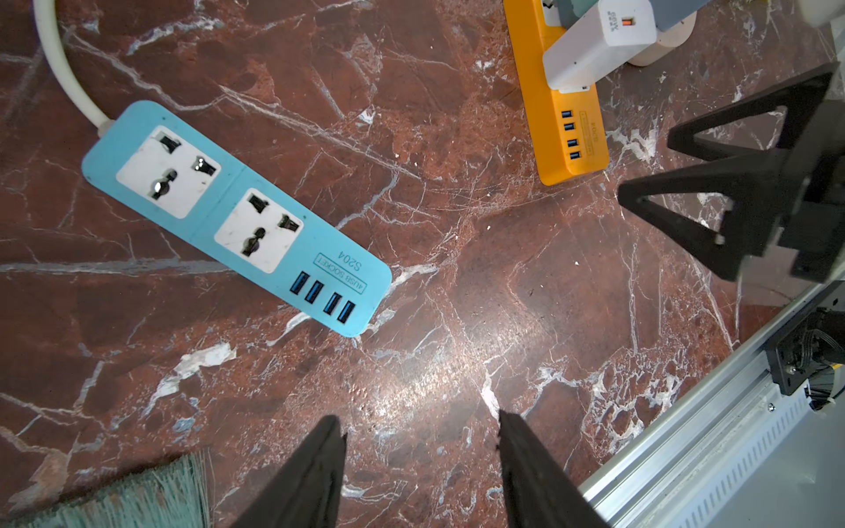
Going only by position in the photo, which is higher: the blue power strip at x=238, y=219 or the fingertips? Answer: The blue power strip at x=238, y=219 is higher in the photo.
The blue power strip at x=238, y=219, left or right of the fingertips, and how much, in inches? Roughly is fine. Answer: Approximately 4 in left.
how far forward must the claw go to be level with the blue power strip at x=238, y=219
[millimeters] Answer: About 92 mm.
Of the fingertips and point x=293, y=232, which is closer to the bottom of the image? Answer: The fingertips are nearer the bottom of the image than point x=293, y=232.
